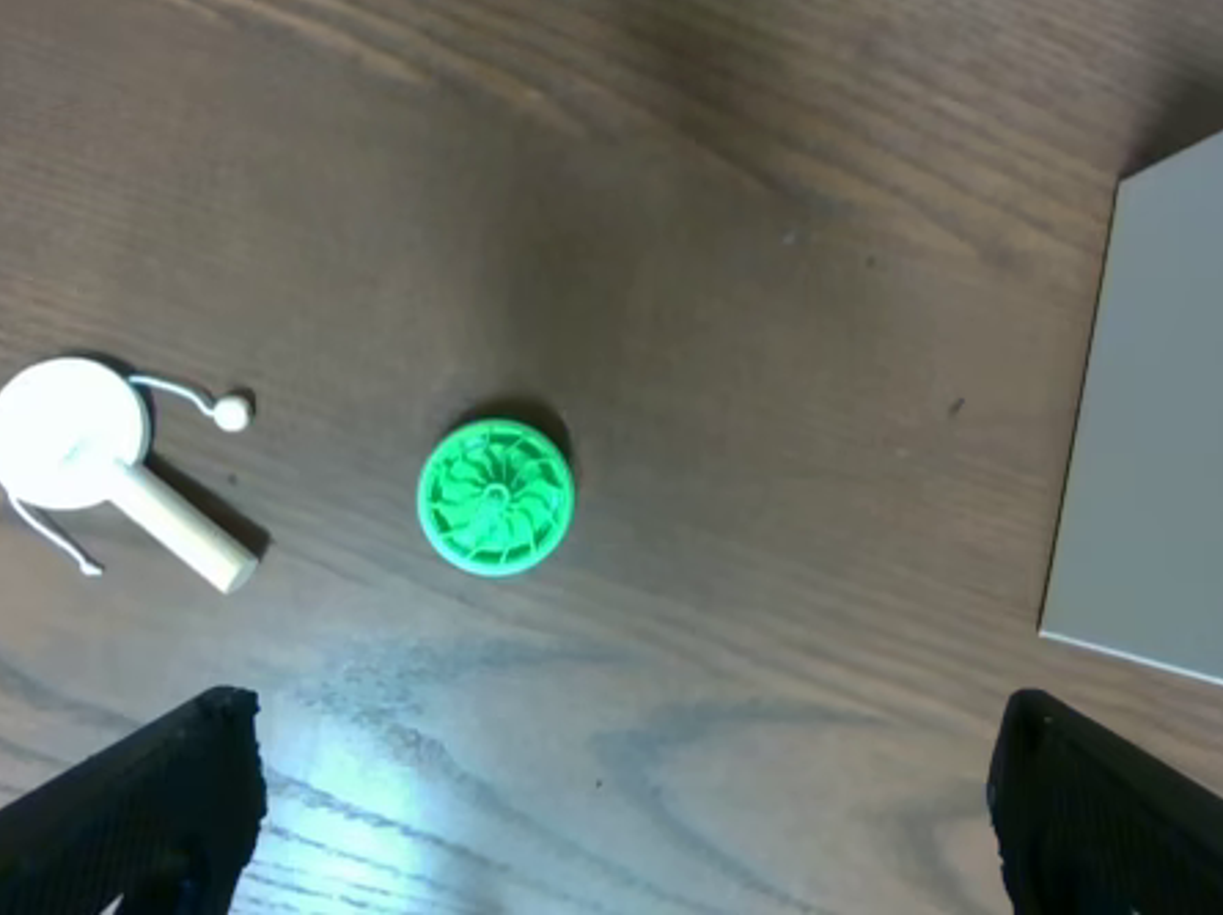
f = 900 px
[request] What is the direct line distance between the white toy located at column 75, row 435 and the green toy located at column 493, row 498? (in centimeters) Reply in plain English.
[reply] From the white toy located at column 75, row 435 to the green toy located at column 493, row 498 it is 14.2 cm.
[request] Before I do anything, I need to know how wide the green toy located at column 493, row 498 is. (in centimeters) Reply in plain English.
[reply] The green toy located at column 493, row 498 has a width of 5.1 cm.
